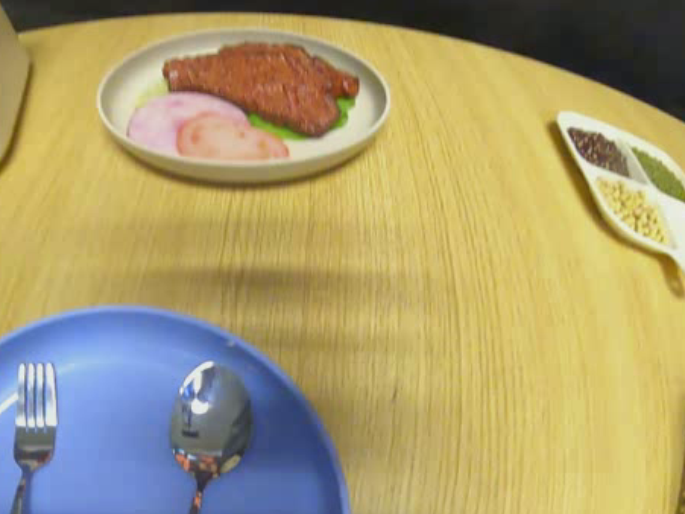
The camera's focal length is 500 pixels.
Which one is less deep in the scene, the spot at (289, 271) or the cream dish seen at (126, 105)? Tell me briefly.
The spot at (289, 271), it seems.

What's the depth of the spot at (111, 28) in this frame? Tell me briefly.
Looks like 0.453 m.

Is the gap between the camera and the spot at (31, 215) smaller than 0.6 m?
Yes

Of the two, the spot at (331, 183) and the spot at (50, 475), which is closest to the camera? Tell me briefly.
Looks like the spot at (50, 475).

